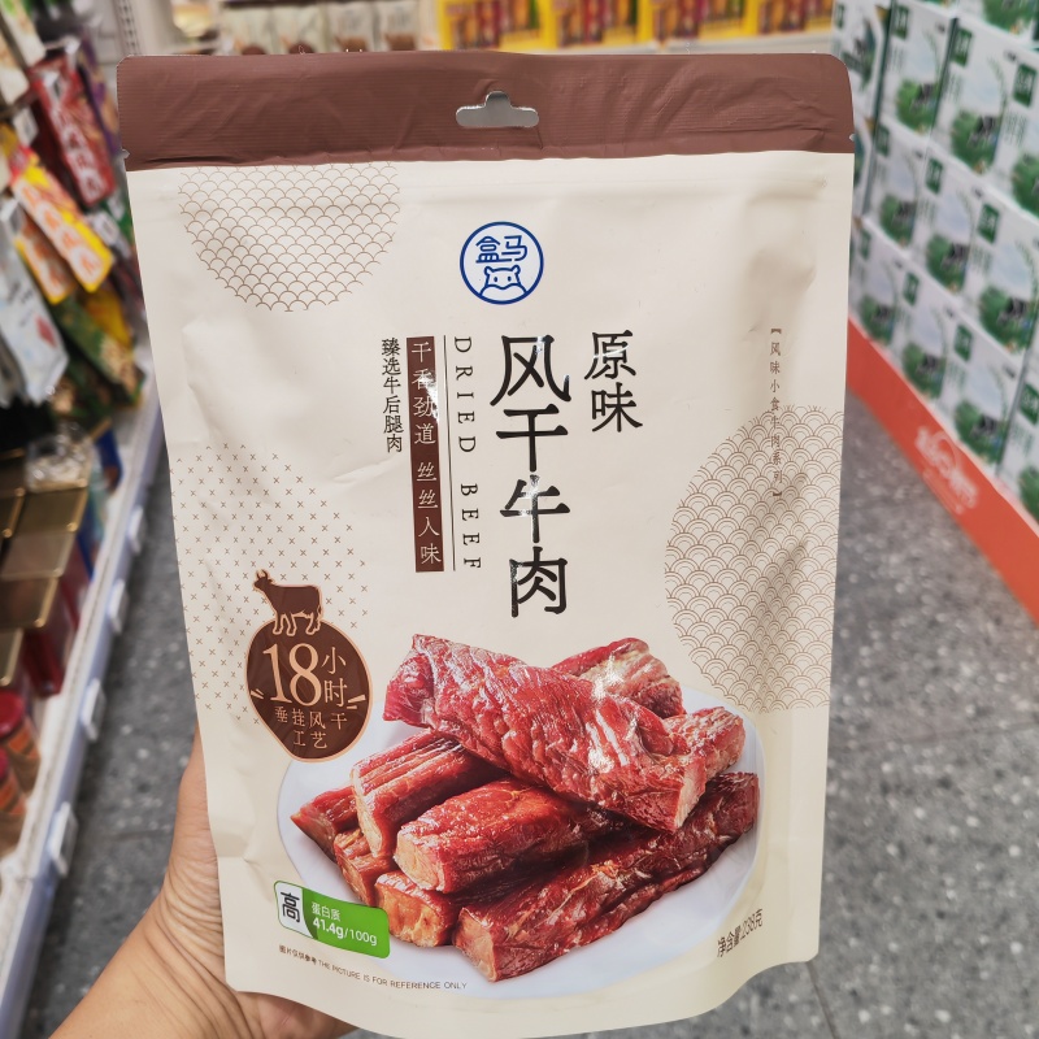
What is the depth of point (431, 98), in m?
0.302
